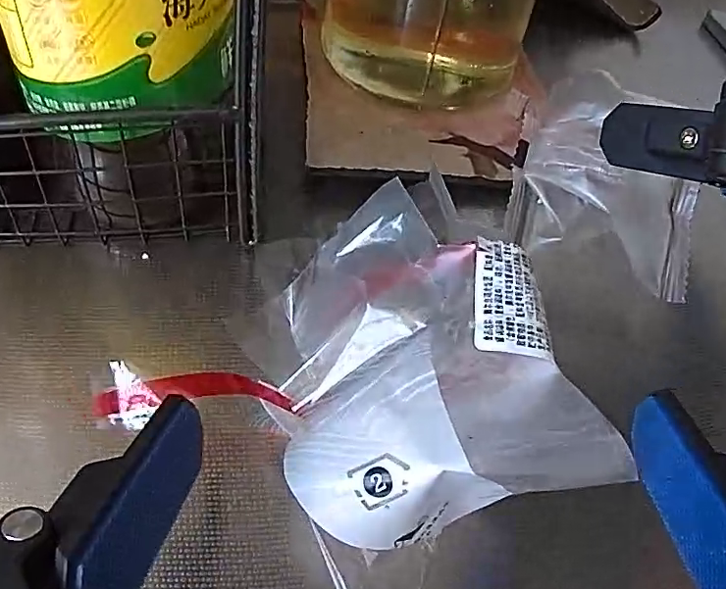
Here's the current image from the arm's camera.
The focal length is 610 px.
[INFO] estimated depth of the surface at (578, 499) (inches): 5.8
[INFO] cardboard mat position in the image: (403, 136)
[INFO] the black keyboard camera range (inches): Not in frame
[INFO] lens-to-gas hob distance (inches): No gas hob in this image
